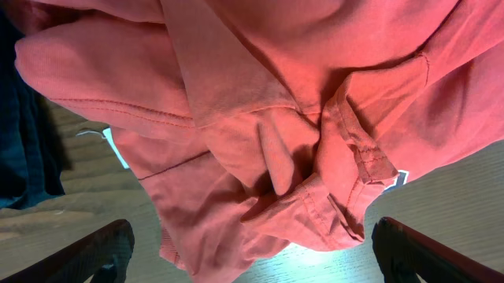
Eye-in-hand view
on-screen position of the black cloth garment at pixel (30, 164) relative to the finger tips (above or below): above
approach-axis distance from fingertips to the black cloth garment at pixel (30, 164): 2.4 in
